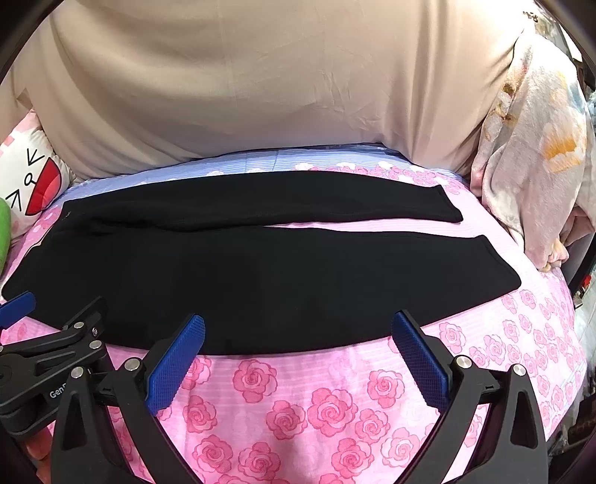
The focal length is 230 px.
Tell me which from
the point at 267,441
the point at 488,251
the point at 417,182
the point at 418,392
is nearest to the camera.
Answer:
the point at 267,441

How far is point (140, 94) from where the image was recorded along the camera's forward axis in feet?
0.95

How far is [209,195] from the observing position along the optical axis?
351 mm

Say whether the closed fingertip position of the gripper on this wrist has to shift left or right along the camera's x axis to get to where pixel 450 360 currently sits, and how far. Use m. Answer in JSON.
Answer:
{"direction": "right", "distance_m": 0.057}

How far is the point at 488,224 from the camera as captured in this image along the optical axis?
1.135ft

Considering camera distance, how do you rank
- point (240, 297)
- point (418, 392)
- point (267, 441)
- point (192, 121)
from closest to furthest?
point (267, 441) → point (418, 392) → point (240, 297) → point (192, 121)

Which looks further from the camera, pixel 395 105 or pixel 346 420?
pixel 395 105

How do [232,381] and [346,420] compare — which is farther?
[232,381]

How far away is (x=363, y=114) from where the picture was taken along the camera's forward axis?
1.370 feet

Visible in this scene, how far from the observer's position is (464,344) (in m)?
0.17

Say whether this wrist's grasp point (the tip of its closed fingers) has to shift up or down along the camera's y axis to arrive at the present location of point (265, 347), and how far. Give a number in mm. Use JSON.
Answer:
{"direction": "down", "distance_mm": 44}

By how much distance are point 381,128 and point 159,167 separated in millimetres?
554

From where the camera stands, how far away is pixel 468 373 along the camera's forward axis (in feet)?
0.18

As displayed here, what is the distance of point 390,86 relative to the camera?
36.4cm

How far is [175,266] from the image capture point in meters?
0.24

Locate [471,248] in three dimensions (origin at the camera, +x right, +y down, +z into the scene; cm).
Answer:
(26.0, -0.1, 27.3)

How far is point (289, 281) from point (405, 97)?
0.46 metres

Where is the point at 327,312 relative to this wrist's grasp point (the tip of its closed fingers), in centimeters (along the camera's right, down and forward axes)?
(2.6, 2.1, 7.5)

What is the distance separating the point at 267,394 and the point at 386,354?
0.10 meters

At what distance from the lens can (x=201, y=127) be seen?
1.288 feet

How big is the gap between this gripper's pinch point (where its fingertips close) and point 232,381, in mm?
91

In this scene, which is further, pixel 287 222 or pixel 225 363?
pixel 287 222

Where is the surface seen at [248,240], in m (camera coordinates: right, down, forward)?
(-0.060, -0.011, 0.275)

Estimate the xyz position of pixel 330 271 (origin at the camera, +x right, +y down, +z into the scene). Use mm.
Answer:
(34, 23, 241)

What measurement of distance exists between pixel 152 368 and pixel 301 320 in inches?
5.79

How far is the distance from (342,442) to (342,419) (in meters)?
0.02

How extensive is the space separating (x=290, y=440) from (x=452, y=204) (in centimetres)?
44.3
